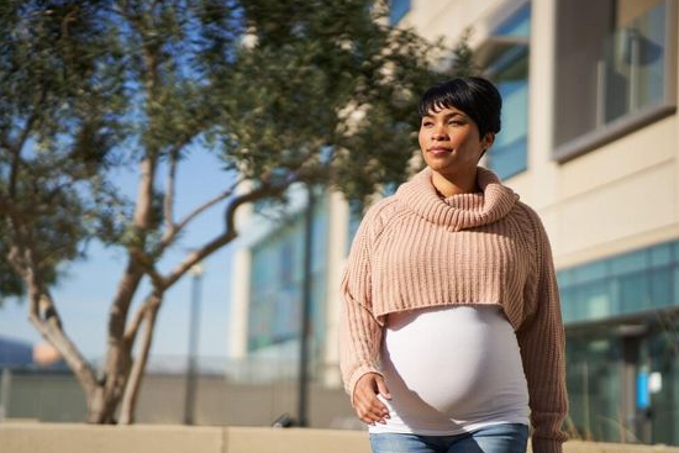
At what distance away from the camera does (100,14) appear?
28.7 ft

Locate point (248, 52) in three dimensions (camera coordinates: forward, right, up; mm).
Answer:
(8783, -671, 1287)

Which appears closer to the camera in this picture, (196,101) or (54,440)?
(54,440)

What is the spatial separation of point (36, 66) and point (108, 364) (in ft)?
8.28

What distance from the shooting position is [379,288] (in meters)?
2.95

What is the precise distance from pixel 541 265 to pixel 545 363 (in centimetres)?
25

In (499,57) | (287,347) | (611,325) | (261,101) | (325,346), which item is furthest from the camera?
(287,347)

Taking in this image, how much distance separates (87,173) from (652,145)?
8.80m

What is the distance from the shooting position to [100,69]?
28.8ft

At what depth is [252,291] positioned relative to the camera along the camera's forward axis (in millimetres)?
57648

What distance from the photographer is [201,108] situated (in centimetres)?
855

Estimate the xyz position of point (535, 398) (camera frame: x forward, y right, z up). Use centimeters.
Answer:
(308, 51, -44)

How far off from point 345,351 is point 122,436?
4192mm

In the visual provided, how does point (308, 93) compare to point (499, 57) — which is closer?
point (308, 93)

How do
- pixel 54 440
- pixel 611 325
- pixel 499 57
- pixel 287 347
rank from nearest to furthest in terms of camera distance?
pixel 54 440
pixel 611 325
pixel 499 57
pixel 287 347

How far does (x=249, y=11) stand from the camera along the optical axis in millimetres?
9048

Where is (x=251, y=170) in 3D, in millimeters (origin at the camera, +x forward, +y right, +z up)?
(8489, -630, 397)

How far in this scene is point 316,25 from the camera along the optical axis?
9.06m

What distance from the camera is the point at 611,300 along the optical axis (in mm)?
18177

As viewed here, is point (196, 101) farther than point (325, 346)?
No

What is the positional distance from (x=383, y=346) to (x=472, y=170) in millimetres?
509

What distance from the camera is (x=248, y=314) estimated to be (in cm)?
5762

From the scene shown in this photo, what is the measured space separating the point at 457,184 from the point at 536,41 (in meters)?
17.8
